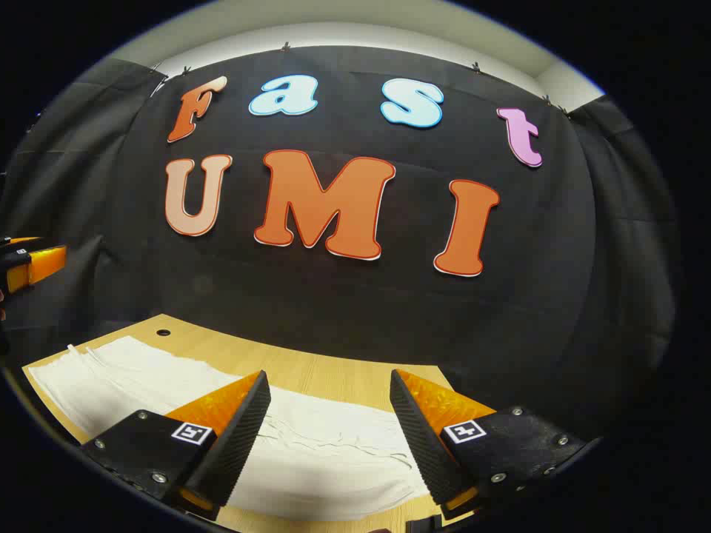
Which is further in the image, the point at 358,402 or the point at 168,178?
the point at 168,178

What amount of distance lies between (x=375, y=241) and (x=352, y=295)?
187mm

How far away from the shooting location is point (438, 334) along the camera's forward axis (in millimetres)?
697

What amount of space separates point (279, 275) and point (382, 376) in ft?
1.502

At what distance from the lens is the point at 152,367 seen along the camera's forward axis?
0.391m

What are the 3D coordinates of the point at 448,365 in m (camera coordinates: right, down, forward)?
(0.337, 0.386, 0.719)

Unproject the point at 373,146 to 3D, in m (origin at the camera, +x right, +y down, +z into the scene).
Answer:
(0.063, -0.393, 0.606)

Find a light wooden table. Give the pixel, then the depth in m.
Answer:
(325,374), 0.599 m

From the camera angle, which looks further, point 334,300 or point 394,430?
point 334,300

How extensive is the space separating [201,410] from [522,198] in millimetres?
897

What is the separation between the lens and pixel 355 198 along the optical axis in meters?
0.613

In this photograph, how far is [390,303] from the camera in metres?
0.678

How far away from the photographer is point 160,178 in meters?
0.591

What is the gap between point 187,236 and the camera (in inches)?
24.94

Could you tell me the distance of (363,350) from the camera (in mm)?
711

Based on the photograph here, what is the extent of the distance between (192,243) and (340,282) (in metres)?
0.510

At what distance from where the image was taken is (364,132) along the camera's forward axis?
1.956 feet

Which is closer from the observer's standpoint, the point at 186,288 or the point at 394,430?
the point at 394,430
